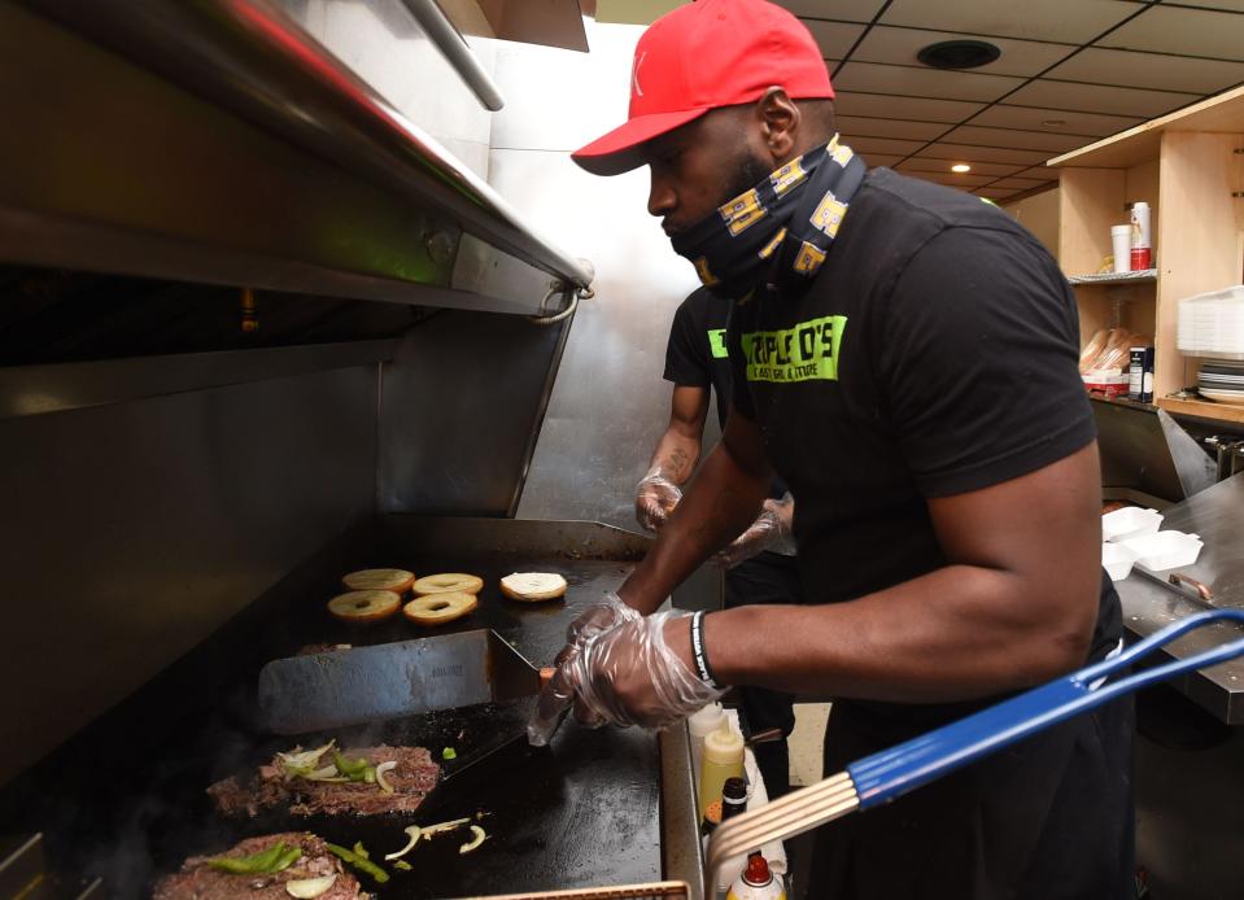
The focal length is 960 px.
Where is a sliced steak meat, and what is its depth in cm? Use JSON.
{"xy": [332, 794], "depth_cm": 100.7}
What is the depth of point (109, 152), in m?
0.449
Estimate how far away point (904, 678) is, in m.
0.782
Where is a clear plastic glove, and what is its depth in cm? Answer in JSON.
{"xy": [623, 680], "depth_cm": 87.4}
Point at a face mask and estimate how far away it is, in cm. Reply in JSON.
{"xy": [776, 226], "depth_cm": 85.5}
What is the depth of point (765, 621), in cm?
83.0
